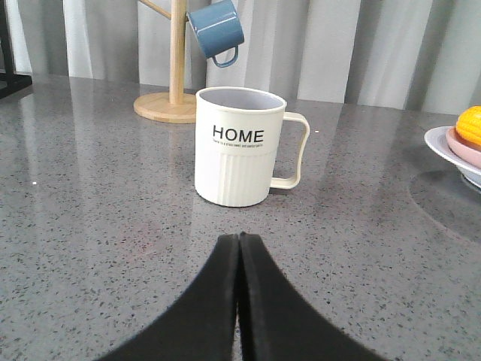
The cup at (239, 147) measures 10 cm across.
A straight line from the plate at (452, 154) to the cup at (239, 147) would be 28 cm long.
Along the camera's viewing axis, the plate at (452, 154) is 44 cm out.
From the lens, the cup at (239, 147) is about 32 cm away.
